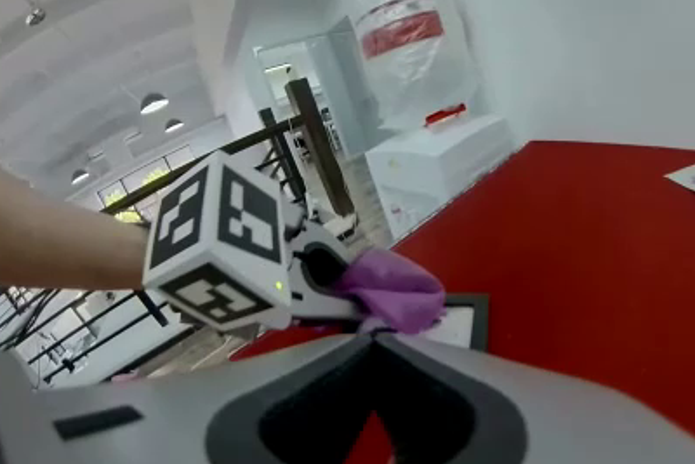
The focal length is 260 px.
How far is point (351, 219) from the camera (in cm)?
226.3
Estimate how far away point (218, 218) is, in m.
0.123
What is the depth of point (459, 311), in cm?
25.1
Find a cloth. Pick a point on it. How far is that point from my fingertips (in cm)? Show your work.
Where the fingertips would meet: at (351, 328), depth ≈ 10.7 cm
Cloth: at (391, 287), depth ≈ 24.3 cm
Ahead = object depth − fingertip depth = 24.3 − 10.7 = 13.6 cm
Right of the fingertips ≈ 3.0 cm
Down from the fingertips ≈ 2.5 cm
Total distance = √(ahead² + right² + down²) = √(13.6² + 3.0² + 2.5²) = 14.1 cm
